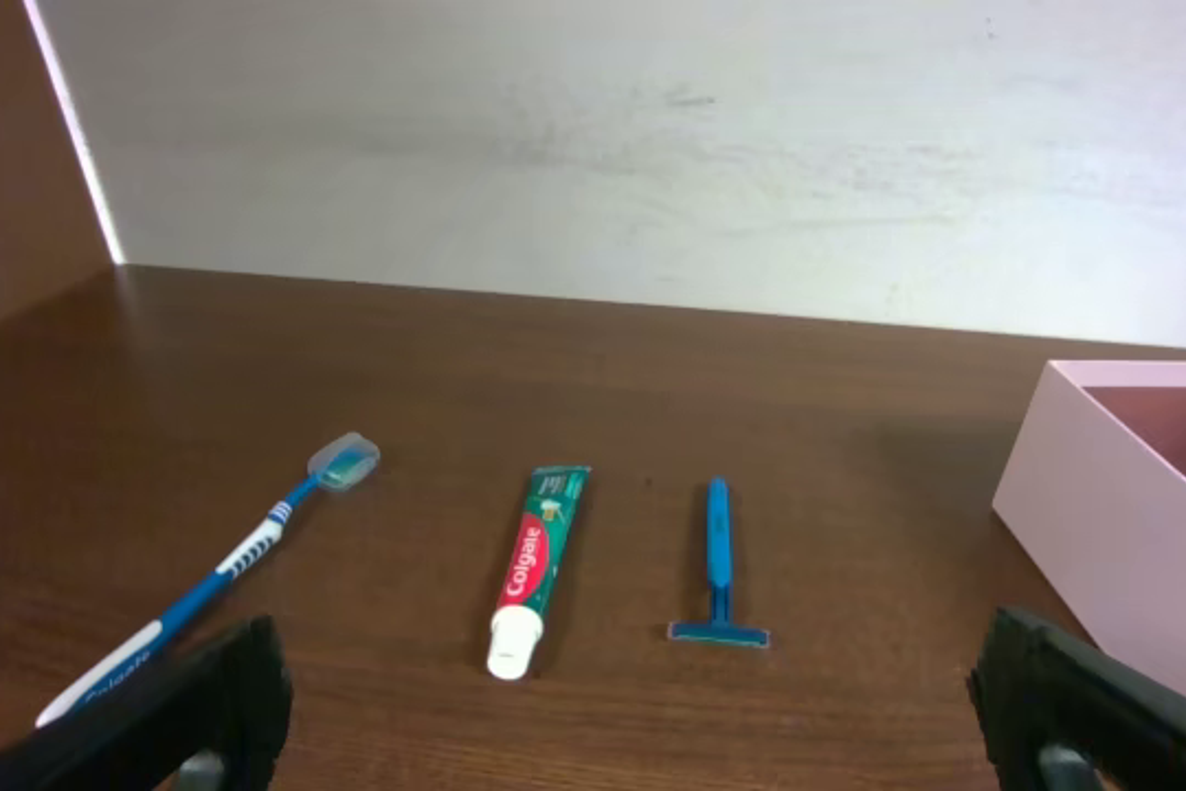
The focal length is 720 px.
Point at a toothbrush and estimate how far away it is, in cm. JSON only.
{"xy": [345, 460], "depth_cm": 39.1}
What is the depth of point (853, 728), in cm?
27.7
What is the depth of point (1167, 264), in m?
0.568
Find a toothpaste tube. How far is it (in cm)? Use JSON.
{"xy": [556, 482], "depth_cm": 38.0}
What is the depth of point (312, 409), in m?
0.457
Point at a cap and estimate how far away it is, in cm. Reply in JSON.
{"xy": [517, 627], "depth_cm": 28.6}
